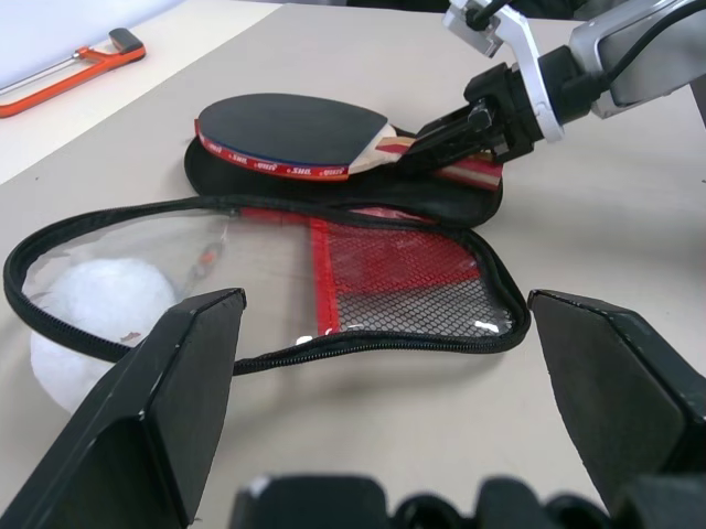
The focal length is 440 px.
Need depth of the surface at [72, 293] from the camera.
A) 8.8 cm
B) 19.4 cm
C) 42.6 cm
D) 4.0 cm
B)
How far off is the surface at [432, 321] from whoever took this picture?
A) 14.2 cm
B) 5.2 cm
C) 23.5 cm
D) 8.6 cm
C)
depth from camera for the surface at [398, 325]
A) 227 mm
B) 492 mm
A)
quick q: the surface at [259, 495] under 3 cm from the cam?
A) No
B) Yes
A)
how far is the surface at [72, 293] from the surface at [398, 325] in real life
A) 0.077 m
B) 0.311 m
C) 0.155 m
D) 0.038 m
C)
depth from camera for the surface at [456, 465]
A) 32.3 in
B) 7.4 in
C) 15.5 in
B)
